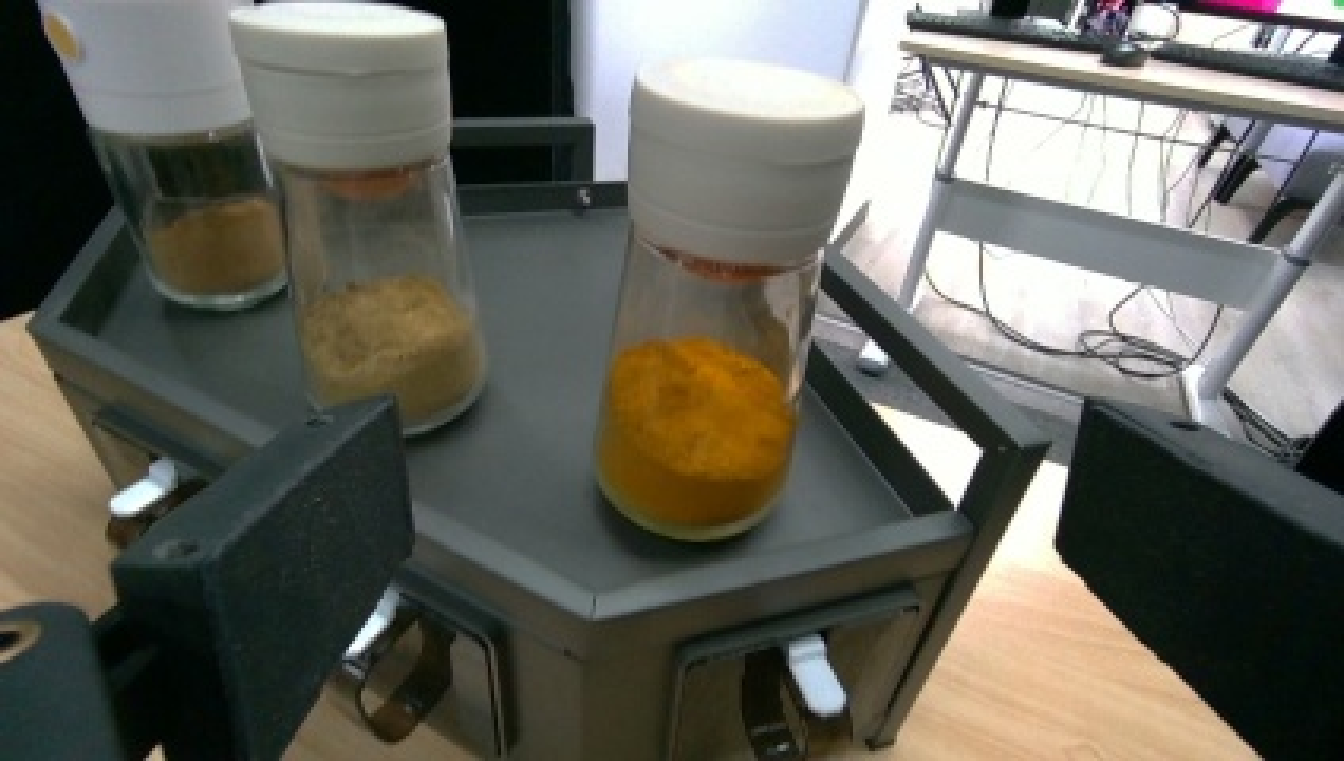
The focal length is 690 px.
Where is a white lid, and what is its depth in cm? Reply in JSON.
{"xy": [743, 125], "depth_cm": 13.7}
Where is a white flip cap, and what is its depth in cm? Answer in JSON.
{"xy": [141, 49], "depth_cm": 22.7}
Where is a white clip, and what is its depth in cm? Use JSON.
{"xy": [809, 664], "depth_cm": 18.0}
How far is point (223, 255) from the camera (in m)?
0.271
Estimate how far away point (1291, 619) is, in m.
0.063
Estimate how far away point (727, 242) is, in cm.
15.1
